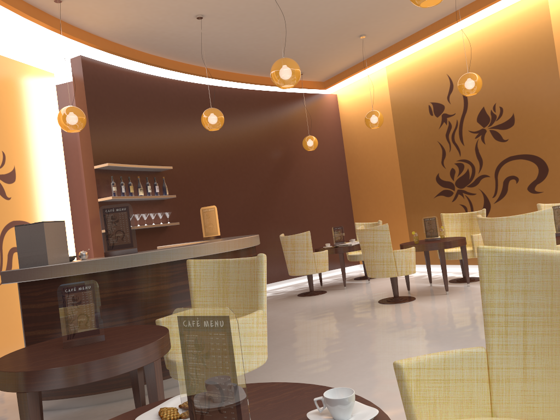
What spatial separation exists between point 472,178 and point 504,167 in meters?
0.58

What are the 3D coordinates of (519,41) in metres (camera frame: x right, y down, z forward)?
(3.42, -2.41, 6.94)

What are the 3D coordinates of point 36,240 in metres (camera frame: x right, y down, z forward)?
(-1.89, 0.24, 3.76)

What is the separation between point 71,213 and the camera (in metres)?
7.56

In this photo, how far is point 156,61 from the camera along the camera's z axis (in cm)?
747

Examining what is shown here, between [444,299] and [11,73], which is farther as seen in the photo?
[11,73]

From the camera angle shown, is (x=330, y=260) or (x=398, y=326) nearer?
(x=398, y=326)

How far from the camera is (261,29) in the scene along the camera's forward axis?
22.9 feet

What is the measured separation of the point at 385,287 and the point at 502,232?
3.26 m

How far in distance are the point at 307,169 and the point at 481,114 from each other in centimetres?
353

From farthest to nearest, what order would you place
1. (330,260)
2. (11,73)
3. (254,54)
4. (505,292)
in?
1. (330,260)
2. (254,54)
3. (11,73)
4. (505,292)

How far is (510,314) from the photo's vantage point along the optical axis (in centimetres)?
160

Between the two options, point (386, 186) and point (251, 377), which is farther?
point (386, 186)

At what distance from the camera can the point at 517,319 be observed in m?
1.58

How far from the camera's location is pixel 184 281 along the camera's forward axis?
3.96m

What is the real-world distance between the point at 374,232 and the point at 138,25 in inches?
160

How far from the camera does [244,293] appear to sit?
10.9 feet

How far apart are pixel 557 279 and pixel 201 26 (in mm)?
5817

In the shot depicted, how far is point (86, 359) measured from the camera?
2237 mm

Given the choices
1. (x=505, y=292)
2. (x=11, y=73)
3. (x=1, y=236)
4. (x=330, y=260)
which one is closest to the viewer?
(x=505, y=292)

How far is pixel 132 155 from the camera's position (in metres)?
7.18

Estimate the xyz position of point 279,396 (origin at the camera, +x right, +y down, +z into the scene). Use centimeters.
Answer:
(0, 55, 143)

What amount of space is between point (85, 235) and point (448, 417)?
6876mm
